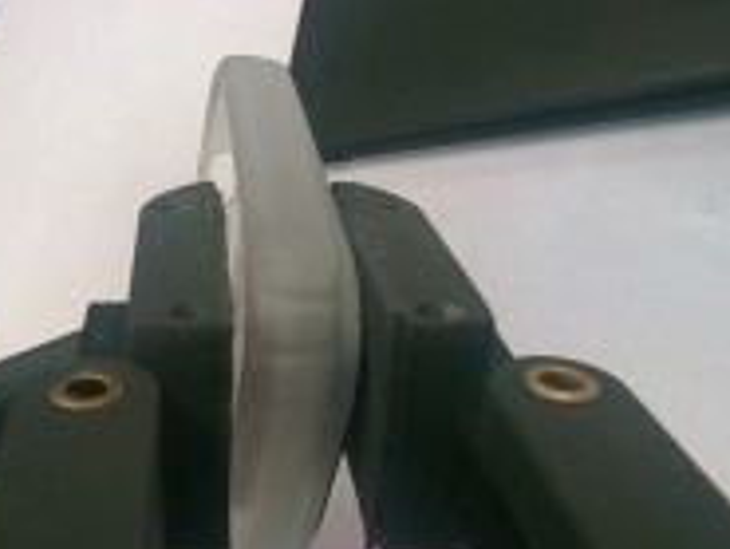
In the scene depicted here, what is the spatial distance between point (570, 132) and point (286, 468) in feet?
0.515

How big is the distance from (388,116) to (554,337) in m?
0.079

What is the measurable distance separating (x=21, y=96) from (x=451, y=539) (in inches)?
14.55

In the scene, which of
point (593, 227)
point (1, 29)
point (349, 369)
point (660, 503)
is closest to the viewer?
point (660, 503)

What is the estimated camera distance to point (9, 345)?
330 millimetres

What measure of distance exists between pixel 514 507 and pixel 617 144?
16.0 centimetres

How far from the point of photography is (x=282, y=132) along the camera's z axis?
0.406 ft

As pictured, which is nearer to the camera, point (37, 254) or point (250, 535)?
point (250, 535)

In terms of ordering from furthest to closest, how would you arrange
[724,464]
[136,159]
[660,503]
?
[136,159], [724,464], [660,503]

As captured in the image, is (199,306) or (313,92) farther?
(313,92)

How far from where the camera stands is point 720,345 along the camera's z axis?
0.618ft

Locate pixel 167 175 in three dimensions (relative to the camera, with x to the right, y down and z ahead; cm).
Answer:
(-7.3, -3.6, 30.9)

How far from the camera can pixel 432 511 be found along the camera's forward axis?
0.086 m

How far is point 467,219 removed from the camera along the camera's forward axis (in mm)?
231

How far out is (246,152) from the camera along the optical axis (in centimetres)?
11.3

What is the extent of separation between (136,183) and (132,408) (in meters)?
0.263

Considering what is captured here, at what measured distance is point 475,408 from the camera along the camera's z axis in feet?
0.267

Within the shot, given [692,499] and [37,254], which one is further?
[37,254]

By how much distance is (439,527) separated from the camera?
0.283 ft

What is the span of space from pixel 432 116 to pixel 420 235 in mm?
145

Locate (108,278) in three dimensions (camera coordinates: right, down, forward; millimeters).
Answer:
(-95, 1, 309)

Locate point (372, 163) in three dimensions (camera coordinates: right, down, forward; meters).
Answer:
(0.001, -0.032, 0.256)

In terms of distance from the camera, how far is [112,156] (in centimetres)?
33.2
